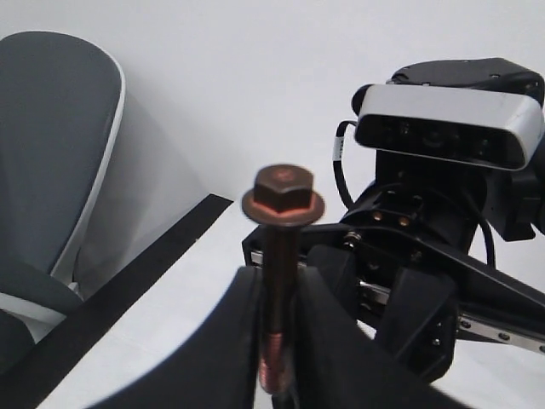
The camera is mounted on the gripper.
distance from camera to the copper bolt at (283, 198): 8.8 centimetres
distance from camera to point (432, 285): 16.1 centimetres
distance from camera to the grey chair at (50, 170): 65.0 centimetres
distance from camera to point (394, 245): 18.3 centimetres
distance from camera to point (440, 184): 21.0 centimetres
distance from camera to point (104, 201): 90.8 centimetres
